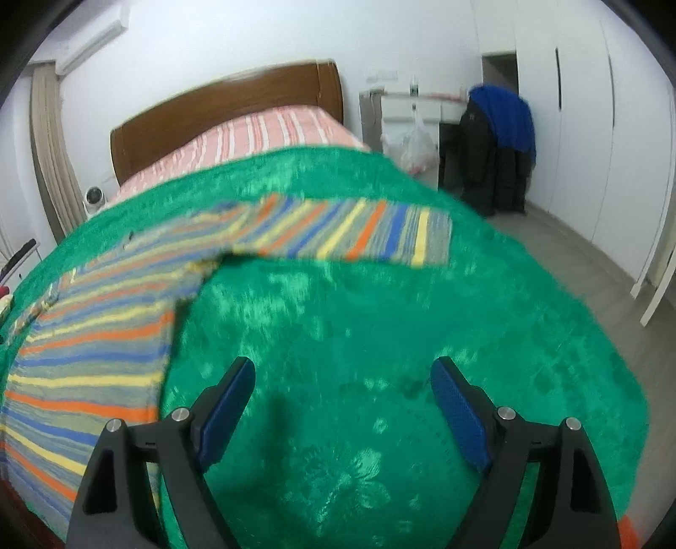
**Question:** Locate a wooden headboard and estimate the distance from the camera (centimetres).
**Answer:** 220,114, 128 cm

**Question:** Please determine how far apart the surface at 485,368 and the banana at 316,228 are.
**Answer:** I can't find the banana in this picture.

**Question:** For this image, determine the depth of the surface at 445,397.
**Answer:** 9 cm

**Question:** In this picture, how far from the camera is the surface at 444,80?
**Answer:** 144 cm

